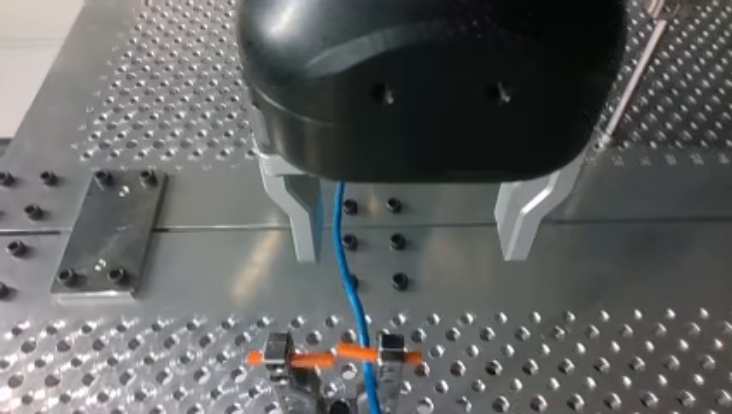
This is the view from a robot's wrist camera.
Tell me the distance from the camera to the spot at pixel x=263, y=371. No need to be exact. Roughly 11 in.
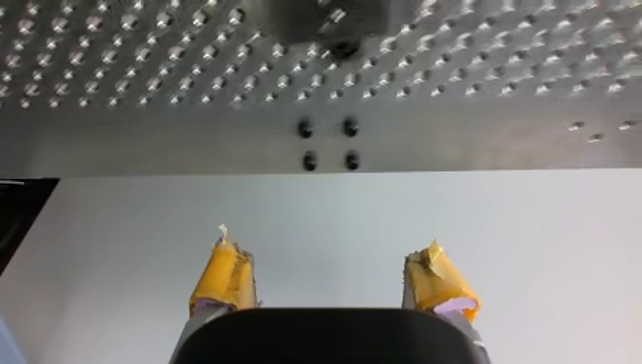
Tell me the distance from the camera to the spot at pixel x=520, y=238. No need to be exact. Roughly 18 in.
